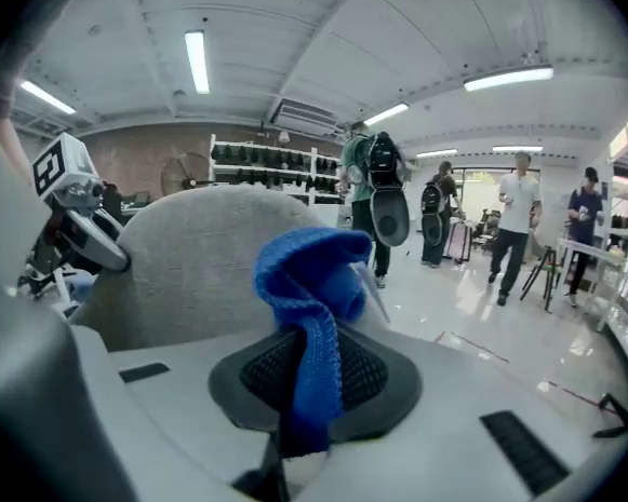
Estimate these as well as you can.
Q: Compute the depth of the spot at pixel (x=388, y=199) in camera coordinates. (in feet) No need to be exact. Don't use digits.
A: Four feet
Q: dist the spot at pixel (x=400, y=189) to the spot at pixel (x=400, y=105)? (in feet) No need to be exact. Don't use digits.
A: Seven feet
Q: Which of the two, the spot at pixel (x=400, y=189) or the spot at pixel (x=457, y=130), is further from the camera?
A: The spot at pixel (x=457, y=130)
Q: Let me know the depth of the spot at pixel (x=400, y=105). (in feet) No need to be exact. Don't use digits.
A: Six feet
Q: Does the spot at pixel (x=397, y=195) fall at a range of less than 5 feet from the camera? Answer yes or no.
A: Yes
